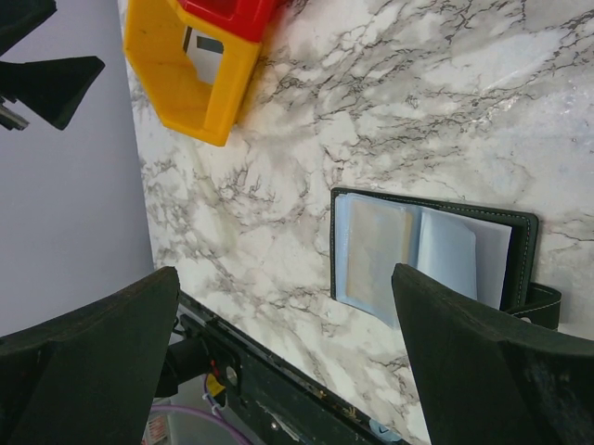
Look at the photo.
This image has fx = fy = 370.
Query: How far is it from the fingertips to the card holder near (529, 300)?
Result: 0.15 m
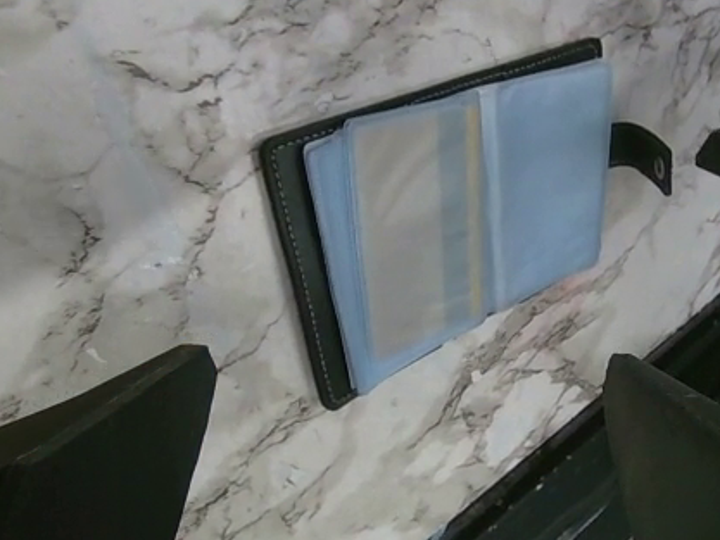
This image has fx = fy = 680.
Query: How far is it from the fingertips to the card holder near (422, 204)?
Result: 0.11 m
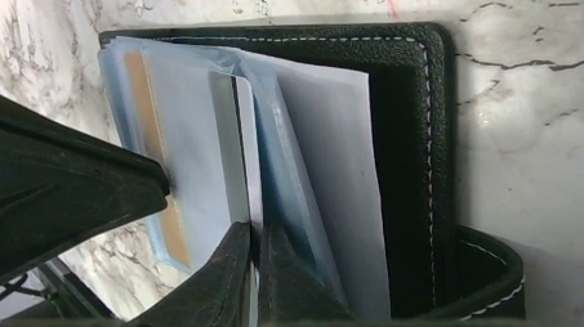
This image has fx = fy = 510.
Query: How far is it from the fingertips to the card holder near (450, 272)?
Result: 0.06 m
